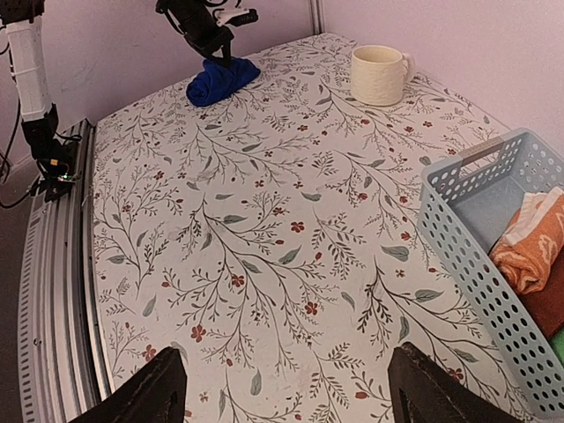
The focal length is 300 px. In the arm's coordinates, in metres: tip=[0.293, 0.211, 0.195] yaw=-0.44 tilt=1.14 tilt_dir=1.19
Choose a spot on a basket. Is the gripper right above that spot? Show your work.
Basket: at (469, 204)
Going straight down, the gripper lands at: (312, 397)
Error right in the image ≈ 0.218 m
Error up in the image ≈ 0.197 m
Image right, in the arm's axes = (cos(yaw), sin(yaw)) = (cos(-0.44), sin(-0.44)) = (0.905, -0.426)
Image up, in the arm's axes = (-sin(yaw), cos(yaw)) = (0.426, 0.905)
Move = error right × image right + error up × image up = 0.218 × (0.905, -0.426) + 0.197 × (0.426, 0.905) = (0.281, 0.085) m
Target = tip + move = (0.293, 0.211) + (0.281, 0.085) = (0.574, 0.296) m
Length of the move = √(0.281² + 0.085²) = 0.294 m
Lined up (within 0.02 m)? 0.294 ≥ 0.02, so no
